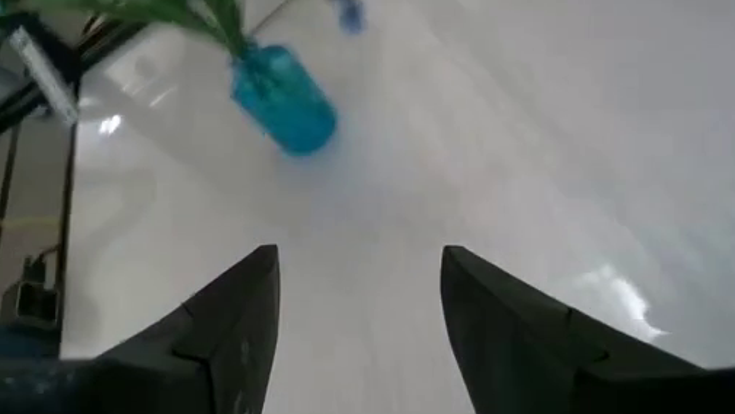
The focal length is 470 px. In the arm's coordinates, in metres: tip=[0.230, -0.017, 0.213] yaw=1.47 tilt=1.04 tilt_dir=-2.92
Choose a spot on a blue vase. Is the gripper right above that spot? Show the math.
Blue vase: at (277, 92)
Going straight down, the gripper lands at: (517, 413)
Gap right in the picture ≈ -0.121 m
Gap up in the picture ≈ 0.234 m
Picture right, in the arm's axes = (cos(yaw), sin(yaw)) = (cos(1.47), sin(1.47)) = (0.101, 0.995)
Picture up, in the arm's axes = (-sin(yaw), cos(yaw)) = (-0.995, 0.101)
Move = gap right × picture right + gap up × picture up = -0.121 × (0.101, 0.995) + 0.234 × (-0.995, 0.101) = (-0.245, -0.097) m
Target = tip + move = (0.230, -0.017) + (-0.245, -0.097) = (-0.015, -0.114) m
Length of the move = √((-0.245)² + (-0.097)²) = 0.264 m
Lined up (within 0.02 m)? 0.264 ≥ 0.02, so no
